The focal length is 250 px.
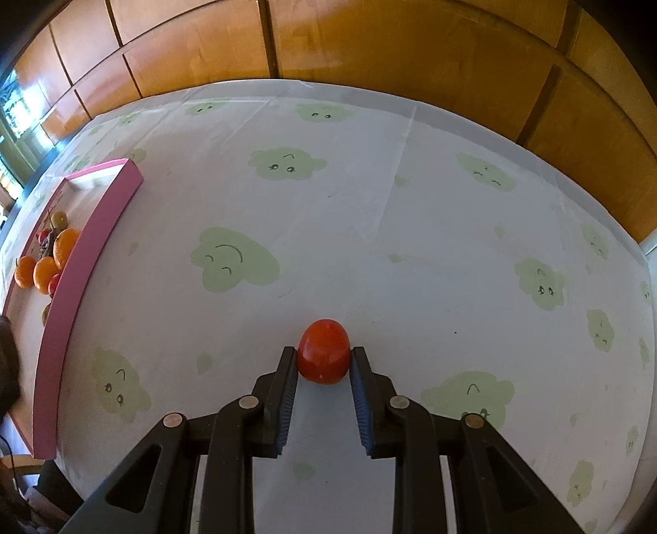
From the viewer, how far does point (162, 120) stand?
250 mm

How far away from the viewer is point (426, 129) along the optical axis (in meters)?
0.214

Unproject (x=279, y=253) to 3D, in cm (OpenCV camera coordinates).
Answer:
(-2.8, -2.1, 15.8)

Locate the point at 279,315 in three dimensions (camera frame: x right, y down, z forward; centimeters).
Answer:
(-2.5, 1.7, 14.2)

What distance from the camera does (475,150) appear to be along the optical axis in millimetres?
205

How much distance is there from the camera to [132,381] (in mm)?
123

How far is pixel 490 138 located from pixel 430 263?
0.732 feet

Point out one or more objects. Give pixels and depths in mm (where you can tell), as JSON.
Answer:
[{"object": "tray", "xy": [82, 267]}, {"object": "small red tomato", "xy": [324, 351], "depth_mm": 109}]

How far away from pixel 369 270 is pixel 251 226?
86 mm

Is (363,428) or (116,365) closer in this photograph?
(363,428)

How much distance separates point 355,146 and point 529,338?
21.1 centimetres

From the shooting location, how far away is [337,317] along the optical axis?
0.142 metres

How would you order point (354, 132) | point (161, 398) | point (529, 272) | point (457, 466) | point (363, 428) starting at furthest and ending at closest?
point (354, 132), point (529, 272), point (161, 398), point (363, 428), point (457, 466)

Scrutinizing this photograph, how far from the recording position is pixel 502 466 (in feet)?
0.146

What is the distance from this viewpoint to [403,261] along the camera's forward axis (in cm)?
15.5

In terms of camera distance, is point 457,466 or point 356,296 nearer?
point 457,466

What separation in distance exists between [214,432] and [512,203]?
268 millimetres

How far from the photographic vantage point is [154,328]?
0.138m
